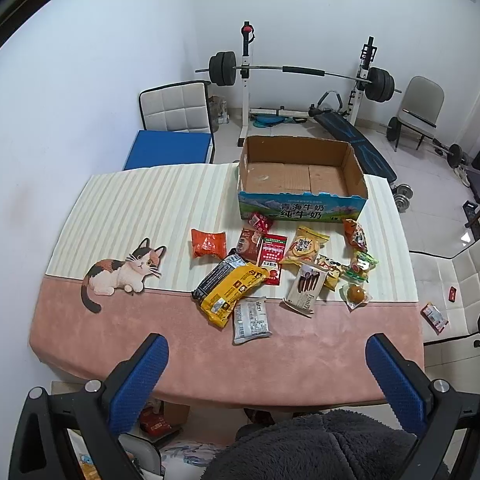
**Question:** How long is the chocolate-stick box at (x=304, y=289) in actual size? (in centimetres) Roughly is fine. Return JSON.
**Answer:** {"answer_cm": 11}

**Question:** Now find how far the blue-seated chair at (x=171, y=146) is from the orange packet at (x=208, y=244). (in centimetres) Roughly is fine. Return JSON.
**Answer:** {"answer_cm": 83}

**Question:** What does the chocolate-stick box at (x=304, y=289) measure across? (in centimetres) Roughly is fine. Return JSON.
**Answer:** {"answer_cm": 6}

**Question:** To pick up the white sachet at (x=250, y=319), how wide is it across? (in centimetres) Roughly is fine. Return JSON.
**Answer:** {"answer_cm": 7}

**Question:** Quick one: the empty open cardboard box at (x=300, y=177) or the chocolate-stick box at (x=304, y=289), which is farther out from the camera? Return JSON.
**Answer:** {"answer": "empty open cardboard box"}

**Question:** What's the depth of the yellow bag at (x=232, y=292) in this frame? (in centimetres) Roughly is fine. Return JSON.
**Answer:** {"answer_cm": 52}

**Question:** How far away from the viewer does the blue-seated chair at (x=171, y=146) sit? (in centimetres) Roughly is fine. Return JSON.
**Answer:** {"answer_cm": 109}

